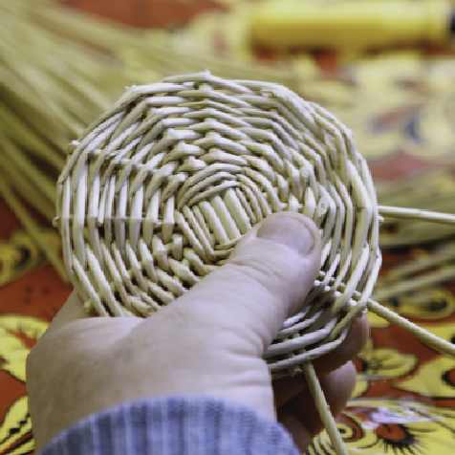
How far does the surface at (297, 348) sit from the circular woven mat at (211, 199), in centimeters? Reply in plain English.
My estimate is 6.4 cm.
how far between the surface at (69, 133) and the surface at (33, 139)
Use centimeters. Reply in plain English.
Somewhere around 4.4 cm.
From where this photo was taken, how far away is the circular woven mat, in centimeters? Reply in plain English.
It's 39.4 cm away.
